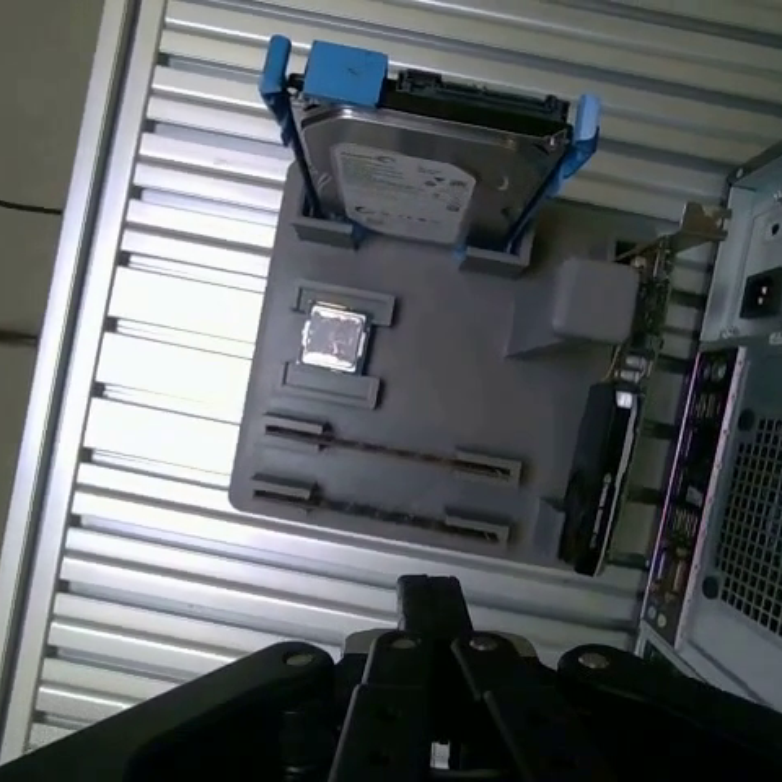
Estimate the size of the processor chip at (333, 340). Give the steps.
Physical size ~ 3.4 cm
Edge pixels: (328, 369), (340, 308)
Apparent size = sqrt((340 - 328)**2 + (369 - 308)**2) = 62 px
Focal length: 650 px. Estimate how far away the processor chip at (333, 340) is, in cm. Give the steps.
Distance = focal length * physical size / apparent size = 650 * 3.4 / 62 = 35.6 cm
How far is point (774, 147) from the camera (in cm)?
32.7
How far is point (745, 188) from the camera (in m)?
0.36
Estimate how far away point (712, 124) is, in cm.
37.4
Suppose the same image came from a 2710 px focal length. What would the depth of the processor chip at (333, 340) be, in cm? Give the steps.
Distance = focal length * physical size / apparent size = 2710 * 3.4 / 62 = 148.6 cm
